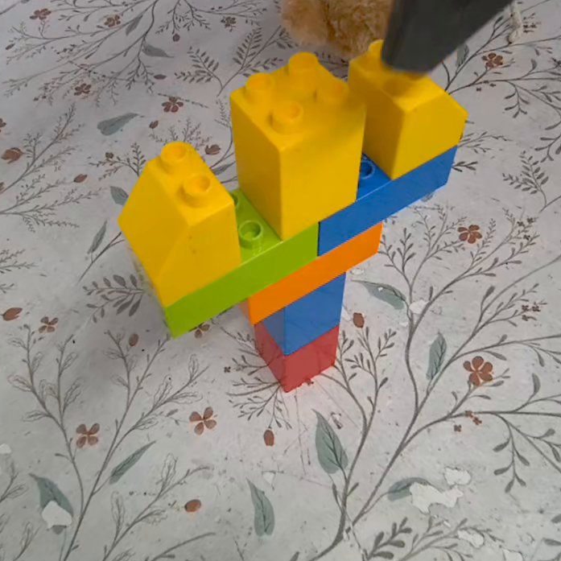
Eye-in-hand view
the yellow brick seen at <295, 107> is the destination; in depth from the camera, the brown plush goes closer
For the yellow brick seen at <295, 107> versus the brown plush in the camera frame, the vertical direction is down.
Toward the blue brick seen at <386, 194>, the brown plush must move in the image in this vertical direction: down.
